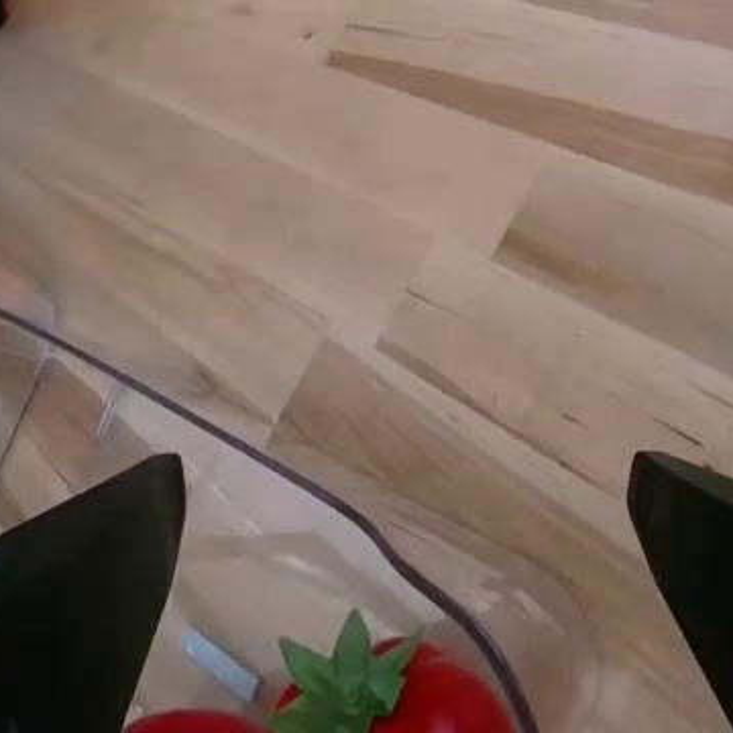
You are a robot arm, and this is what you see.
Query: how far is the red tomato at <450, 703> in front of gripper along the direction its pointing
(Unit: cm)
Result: The red tomato at <450, 703> lies ahead of the gripper tips, along the gripper axis, by 3.0 cm.
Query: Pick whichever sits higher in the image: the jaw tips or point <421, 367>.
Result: Point <421, 367> is higher in the image.
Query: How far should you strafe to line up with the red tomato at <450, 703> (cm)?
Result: The lateral shift required before the jaws line up with the red tomato at <450, 703> is 1.3 cm to the right.
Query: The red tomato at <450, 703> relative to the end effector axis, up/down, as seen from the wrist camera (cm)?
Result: The TCP, moving up or down in the tool frame to center on the red tomato at <450, 703>, needs to go 8.2 cm down.
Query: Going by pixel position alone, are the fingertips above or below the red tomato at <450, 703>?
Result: In the picture, the fingertips are above the red tomato at <450, 703>.
